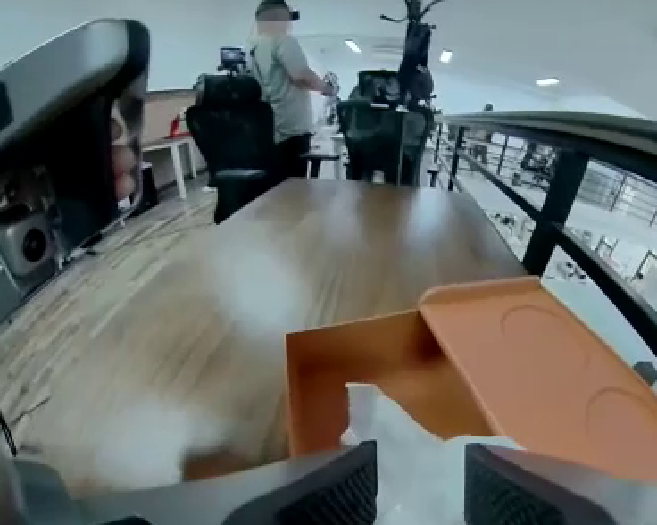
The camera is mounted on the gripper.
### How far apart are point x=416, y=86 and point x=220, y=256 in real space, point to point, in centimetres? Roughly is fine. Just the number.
115

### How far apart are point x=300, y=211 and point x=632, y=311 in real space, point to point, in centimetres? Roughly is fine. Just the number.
64

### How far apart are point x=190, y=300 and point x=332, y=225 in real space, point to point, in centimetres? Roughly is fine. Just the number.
30

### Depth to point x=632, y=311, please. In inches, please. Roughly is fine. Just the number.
8

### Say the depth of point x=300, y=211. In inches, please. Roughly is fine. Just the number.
25

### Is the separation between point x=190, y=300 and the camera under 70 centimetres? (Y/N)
Y

